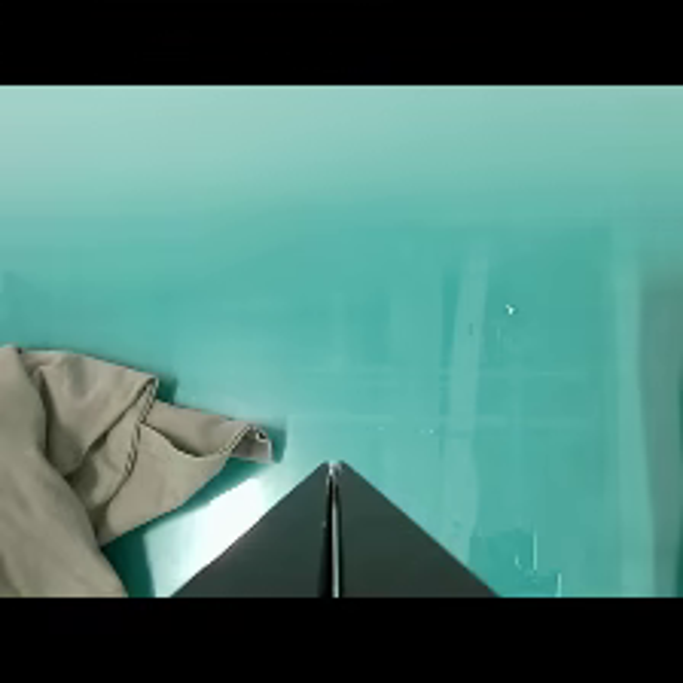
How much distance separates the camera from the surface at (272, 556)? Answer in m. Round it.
Close to 0.12 metres.
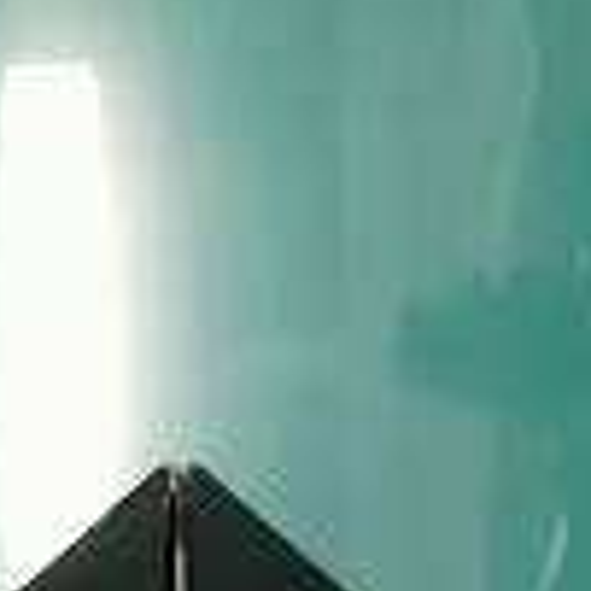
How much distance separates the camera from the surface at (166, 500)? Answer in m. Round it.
Close to 0.16 metres.
